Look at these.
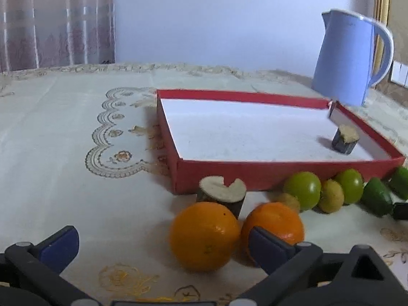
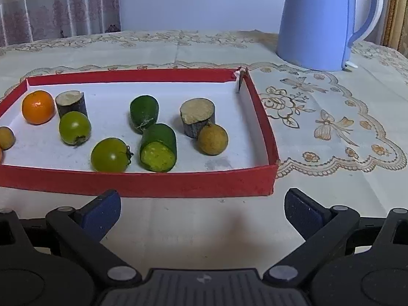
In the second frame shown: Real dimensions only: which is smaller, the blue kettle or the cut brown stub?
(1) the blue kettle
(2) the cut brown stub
2

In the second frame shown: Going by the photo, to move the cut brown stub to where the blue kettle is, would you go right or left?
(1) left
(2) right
2

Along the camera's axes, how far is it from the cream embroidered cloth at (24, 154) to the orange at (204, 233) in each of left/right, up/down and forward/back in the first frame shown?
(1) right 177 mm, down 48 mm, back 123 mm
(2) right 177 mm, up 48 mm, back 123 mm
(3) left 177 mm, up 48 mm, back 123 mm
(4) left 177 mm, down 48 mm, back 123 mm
1

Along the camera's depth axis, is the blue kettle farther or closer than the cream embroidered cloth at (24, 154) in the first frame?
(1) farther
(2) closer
1

